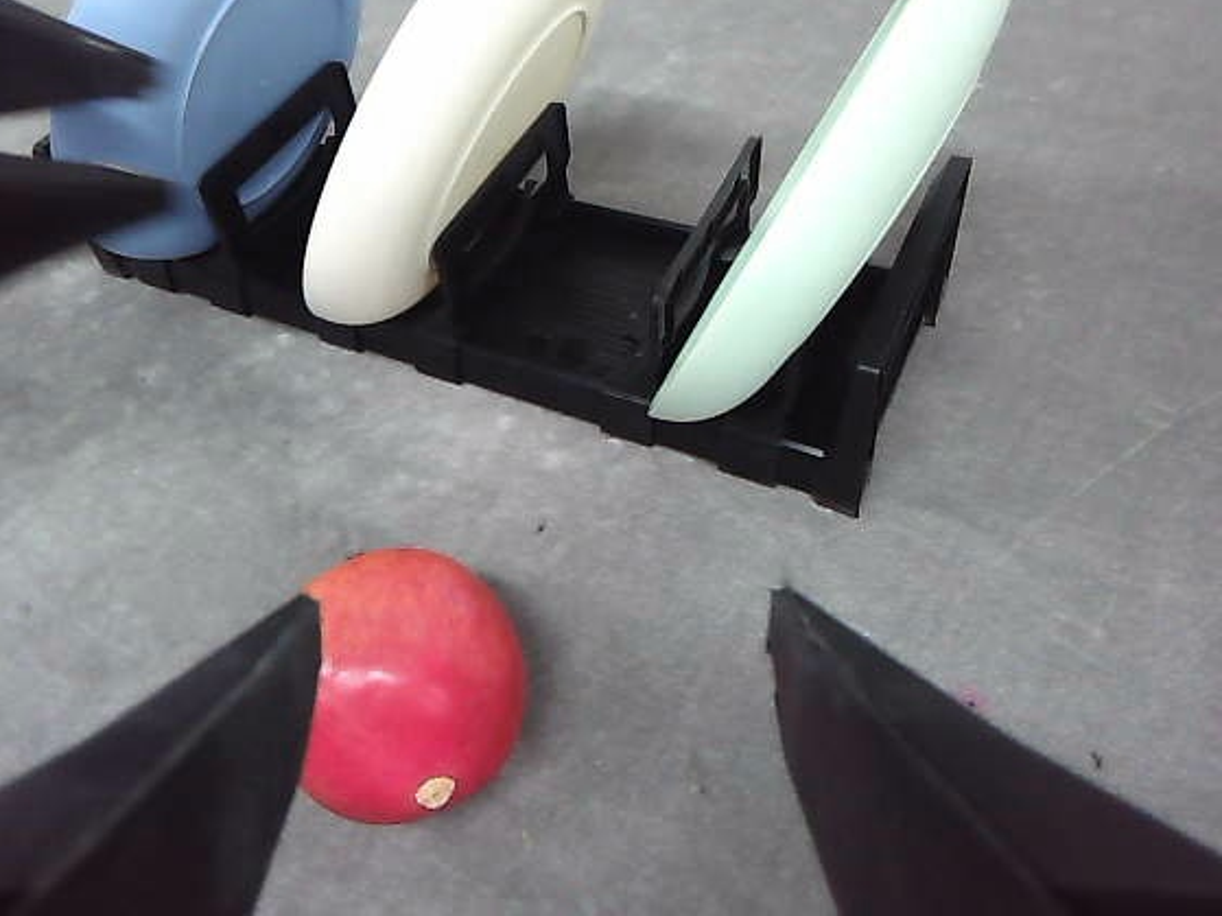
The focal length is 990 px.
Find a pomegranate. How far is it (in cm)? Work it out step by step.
Location: (423, 676)
Edges: (412, 819), (418, 550)
Size in pixels = sqrt((418 - 412)**2 + (819 - 550)**2) = 269 px
Actual size ~ 7.7 cm
Depth = focal length * actual size / size in pixels = 990 * 7.7 / 269 = 28.3 cm
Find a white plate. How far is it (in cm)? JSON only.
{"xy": [864, 160], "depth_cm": 25.0}
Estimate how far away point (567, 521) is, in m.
0.382
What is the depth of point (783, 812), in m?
0.302
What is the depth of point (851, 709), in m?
0.096
